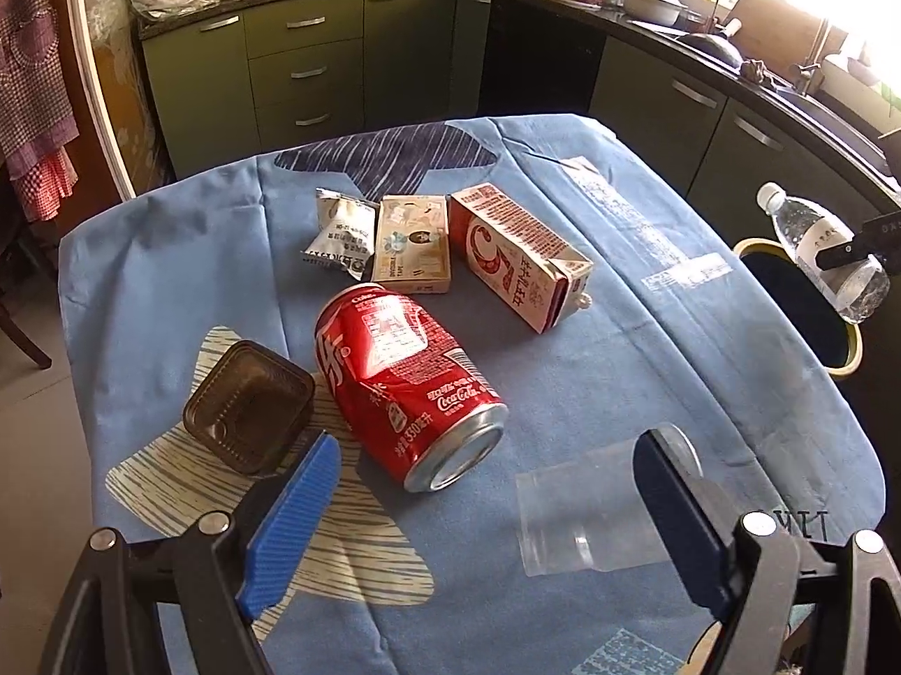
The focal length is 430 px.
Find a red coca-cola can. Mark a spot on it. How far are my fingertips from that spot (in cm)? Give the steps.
Where the fingertips would meet: at (484, 437), depth ≈ 13.1 cm
Red coca-cola can: at (406, 381), depth ≈ 20.0 cm
Forward = object depth − fingertip depth = 20.0 − 13.1 = 6.9 cm
Right of the fingertips ≈ -3.7 cm
Down from the fingertips ≈ -0.8 cm
Distance = √(forward² + right² + down²) = √(6.9² + (-3.7)² + (-0.8)²) = 7.9 cm
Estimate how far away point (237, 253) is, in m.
0.32
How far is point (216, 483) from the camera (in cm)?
20.5
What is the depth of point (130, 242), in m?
0.31
